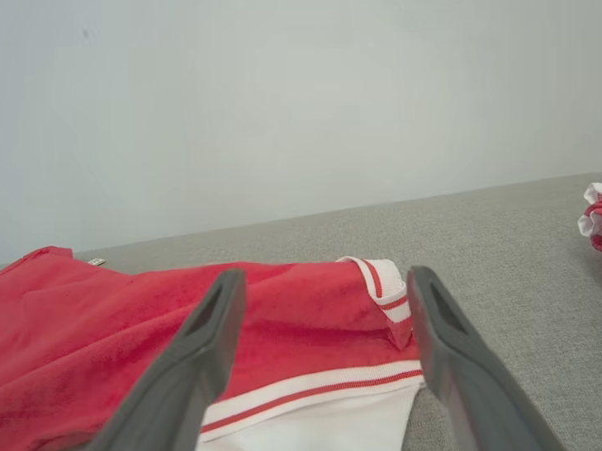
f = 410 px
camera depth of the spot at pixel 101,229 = 700 mm.
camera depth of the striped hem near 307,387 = 212 mm.
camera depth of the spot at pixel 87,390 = 230 mm.
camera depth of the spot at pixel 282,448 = 189 mm.
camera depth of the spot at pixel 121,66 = 605 mm.
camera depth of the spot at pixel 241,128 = 615 mm.
